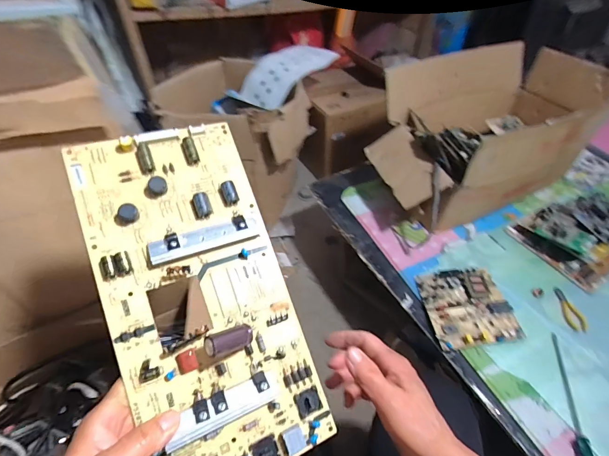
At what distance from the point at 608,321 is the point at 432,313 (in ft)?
1.183

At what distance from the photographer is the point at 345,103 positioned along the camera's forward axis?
4.059 feet

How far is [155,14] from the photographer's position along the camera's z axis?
1074 millimetres

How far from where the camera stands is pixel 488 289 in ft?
2.397

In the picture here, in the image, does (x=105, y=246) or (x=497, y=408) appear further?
(x=497, y=408)

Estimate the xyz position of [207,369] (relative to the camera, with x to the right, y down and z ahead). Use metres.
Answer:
(-0.080, 0.119, 0.294)

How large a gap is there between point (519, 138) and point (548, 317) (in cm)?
38.6

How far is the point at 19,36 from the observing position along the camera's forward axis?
1.221 feet

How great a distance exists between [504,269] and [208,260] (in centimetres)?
72.1

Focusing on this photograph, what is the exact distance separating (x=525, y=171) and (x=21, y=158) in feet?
3.014

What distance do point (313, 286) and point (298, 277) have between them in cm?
7.3

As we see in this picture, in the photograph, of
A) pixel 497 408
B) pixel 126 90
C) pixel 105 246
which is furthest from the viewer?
pixel 126 90

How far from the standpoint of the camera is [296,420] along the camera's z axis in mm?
299

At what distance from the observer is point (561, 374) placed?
0.610m

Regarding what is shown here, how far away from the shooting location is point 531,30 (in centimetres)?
119.6

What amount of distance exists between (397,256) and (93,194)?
658mm

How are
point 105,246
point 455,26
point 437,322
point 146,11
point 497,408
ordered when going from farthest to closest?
point 455,26 > point 146,11 > point 437,322 > point 497,408 > point 105,246

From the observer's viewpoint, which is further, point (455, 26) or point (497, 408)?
point (455, 26)

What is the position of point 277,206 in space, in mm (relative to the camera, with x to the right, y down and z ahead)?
(-89, -75, 1190)

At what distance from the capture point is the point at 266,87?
1.143 m

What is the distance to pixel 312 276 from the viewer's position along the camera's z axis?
1139 millimetres

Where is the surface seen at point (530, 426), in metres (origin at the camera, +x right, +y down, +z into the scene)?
(0.394, 0.347, 0.563)
